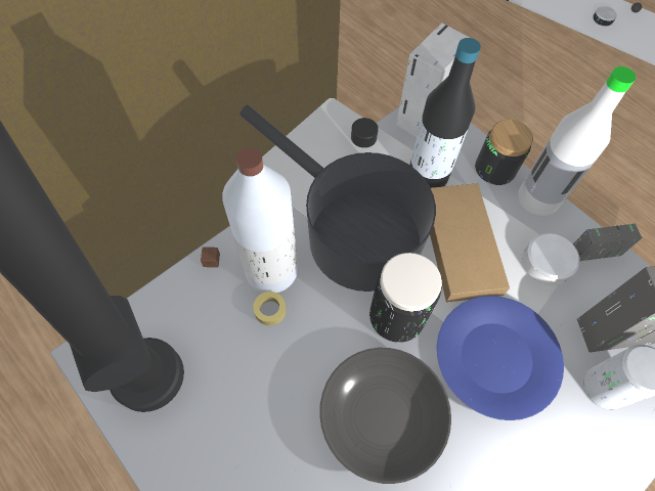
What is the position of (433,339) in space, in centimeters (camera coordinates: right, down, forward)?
(16.8, 14.9, 83.1)

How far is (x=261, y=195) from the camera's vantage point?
63.5 centimetres

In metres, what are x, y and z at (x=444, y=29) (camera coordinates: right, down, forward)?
(0.200, -0.370, 0.894)

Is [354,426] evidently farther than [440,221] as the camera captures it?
No

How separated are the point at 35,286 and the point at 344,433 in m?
0.481

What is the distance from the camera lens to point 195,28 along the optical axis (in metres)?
0.928

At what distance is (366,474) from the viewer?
2.331 ft

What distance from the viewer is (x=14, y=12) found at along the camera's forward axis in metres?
0.705

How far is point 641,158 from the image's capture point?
1.887 meters

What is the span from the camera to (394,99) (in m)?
1.998

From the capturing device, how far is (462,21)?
219.8 centimetres

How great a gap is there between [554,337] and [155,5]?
0.822 meters

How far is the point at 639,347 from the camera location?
27.69 inches

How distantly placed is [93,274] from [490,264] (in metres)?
0.603

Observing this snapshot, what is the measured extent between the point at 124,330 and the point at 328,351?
1.074ft

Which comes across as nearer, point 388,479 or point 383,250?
point 388,479

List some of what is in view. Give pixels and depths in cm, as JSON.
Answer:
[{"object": "box", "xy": [466, 244], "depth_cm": 86.8}, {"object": "bowl", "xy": [385, 415], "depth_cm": 77.3}, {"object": "bottle", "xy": [446, 119], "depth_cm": 78.7}]
